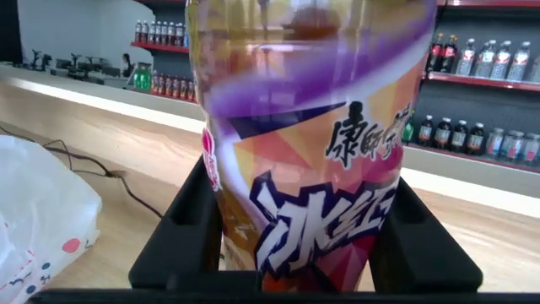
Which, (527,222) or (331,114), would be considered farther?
(527,222)

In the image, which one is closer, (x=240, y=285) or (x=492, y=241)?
(x=240, y=285)

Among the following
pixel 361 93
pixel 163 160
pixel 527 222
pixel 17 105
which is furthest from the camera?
pixel 17 105

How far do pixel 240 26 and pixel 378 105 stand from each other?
0.035 metres

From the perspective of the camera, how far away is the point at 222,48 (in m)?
0.060

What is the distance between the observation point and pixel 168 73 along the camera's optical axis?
2.248 meters

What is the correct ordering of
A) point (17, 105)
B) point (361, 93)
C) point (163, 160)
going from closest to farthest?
point (361, 93) < point (163, 160) < point (17, 105)

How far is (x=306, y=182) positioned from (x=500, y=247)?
0.426 meters

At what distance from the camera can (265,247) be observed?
0.078 meters

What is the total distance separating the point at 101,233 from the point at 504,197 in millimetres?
551

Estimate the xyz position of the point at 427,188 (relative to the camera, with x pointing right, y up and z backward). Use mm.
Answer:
(209, -49, -360)

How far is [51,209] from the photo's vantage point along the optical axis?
35.6 centimetres

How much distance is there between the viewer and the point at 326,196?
0.070 m

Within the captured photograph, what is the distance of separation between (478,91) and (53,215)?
1900mm

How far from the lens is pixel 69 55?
3.201 m

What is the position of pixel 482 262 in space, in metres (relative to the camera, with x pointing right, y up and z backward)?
(0.284, -0.147, -0.362)

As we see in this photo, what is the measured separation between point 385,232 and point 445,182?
12.90 inches

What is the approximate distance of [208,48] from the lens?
0.063 meters

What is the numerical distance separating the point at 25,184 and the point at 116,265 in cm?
15.6

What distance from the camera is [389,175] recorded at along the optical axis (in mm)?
74

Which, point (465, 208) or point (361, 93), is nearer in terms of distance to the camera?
point (361, 93)

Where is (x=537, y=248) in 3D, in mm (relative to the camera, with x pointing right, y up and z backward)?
(337, -121, -342)

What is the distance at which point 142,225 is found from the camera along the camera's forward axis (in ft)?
1.478
